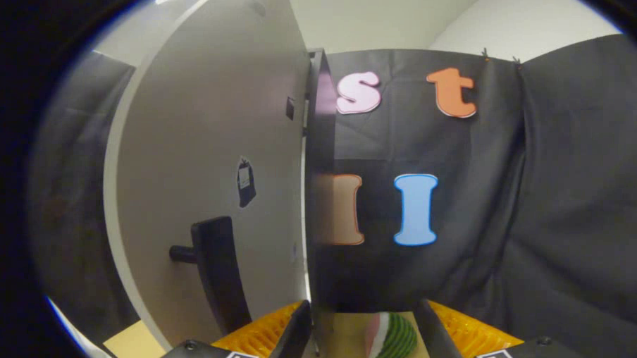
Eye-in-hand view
Prompt: Which one is closer to the lens, point (428, 285) or the black cloth wall at pixel (550, 233), in this image?
Response: the black cloth wall at pixel (550, 233)

Prompt: Checking: how far is point (442, 54) from my camera right now?
Response: about 0.806 meters

Prompt: Tell me the distance between point (437, 214) and the black cloth wall at pixel (550, 233).
Response: about 0.453 meters

Prompt: distance from camera to point (447, 247)?
Response: about 0.760 meters

Prompt: So how far away from us is point (406, 70) in this picture?
Response: about 0.859 meters

Prompt: What's the depth of point (437, 214) in this frame?
Response: about 0.794 meters

Prompt: Find the depth of point (420, 129).
Response: about 0.827 meters

Prompt: distance camera point (496, 292)
Response: about 0.633 meters

